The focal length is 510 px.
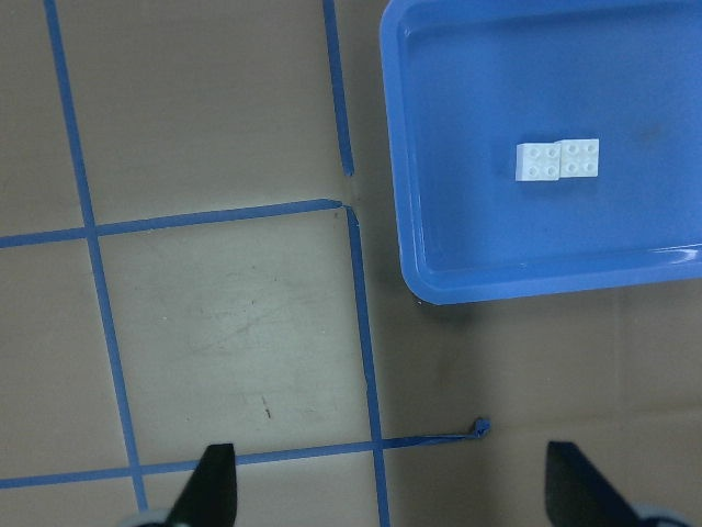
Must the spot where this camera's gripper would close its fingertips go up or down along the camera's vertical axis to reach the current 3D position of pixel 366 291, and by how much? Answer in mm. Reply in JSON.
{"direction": "up", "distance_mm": 31}

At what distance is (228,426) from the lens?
19.64 inches

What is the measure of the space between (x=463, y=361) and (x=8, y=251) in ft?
1.45

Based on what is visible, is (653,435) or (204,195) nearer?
(204,195)

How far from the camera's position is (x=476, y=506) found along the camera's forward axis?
51.3cm

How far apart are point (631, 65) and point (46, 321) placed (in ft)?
1.92

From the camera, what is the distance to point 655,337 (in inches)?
19.19

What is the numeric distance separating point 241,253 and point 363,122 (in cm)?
16.4

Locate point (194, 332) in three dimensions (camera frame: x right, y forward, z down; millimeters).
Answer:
(-154, 484, 66)

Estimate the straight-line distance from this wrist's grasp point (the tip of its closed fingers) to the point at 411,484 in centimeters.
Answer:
38.8

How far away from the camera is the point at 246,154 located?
0.46m

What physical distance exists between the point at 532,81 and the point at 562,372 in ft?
0.90

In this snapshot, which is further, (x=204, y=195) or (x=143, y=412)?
(x=143, y=412)

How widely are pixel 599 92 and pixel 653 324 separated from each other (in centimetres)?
22.4

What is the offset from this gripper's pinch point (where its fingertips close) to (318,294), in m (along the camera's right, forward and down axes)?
(-0.047, 0.319, -0.028)

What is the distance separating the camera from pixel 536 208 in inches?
18.40

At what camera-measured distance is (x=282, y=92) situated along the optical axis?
17.77 inches

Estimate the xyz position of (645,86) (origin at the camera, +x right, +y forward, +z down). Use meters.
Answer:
(0.258, 0.450, -0.157)

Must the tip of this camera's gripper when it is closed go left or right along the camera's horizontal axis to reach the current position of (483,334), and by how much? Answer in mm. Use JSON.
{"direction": "right", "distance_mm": 110}

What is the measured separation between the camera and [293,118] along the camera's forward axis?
0.46 m

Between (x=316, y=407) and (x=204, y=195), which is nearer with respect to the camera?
(x=204, y=195)

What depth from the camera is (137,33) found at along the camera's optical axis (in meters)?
0.44

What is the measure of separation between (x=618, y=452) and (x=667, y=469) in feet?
0.18

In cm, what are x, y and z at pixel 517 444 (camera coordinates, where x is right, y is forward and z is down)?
(16.0, 50.3, 18.0)

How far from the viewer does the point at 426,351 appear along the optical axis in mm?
488
